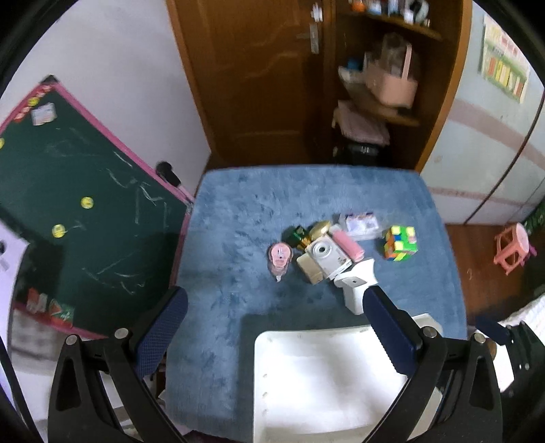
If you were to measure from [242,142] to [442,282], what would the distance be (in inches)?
58.67

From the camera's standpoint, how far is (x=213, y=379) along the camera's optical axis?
0.991 ft

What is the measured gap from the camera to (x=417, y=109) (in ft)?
2.049

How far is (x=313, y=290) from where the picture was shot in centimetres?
38.0

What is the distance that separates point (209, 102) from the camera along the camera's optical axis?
3.851 ft

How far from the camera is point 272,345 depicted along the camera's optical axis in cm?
33.3

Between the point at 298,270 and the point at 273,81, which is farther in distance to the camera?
the point at 273,81

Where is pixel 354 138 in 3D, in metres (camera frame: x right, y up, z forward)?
(0.409, 0.455, 0.938)

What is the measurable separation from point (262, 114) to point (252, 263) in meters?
1.183

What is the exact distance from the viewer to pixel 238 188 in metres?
0.526

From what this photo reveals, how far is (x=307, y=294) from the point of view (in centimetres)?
37.7

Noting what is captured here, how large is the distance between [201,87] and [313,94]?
2.336ft

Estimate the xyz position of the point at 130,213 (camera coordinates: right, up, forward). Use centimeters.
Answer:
(-37.6, 3.8, 45.8)

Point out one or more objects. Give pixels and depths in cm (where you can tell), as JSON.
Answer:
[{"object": "empty white tray", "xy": [272, 392], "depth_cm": 28.5}, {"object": "pink correction tape", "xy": [279, 257], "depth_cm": 40.5}, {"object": "green chalkboard", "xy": [78, 204]}, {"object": "pink stool", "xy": [511, 248]}, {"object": "colour cube", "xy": [400, 244], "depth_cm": 35.5}, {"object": "pink roller", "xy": [349, 245], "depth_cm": 36.4}]

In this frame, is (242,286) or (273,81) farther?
(273,81)

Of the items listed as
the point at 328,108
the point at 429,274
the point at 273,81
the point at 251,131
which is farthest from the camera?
the point at 251,131

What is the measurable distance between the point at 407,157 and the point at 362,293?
807mm

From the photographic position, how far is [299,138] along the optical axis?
140.7 cm
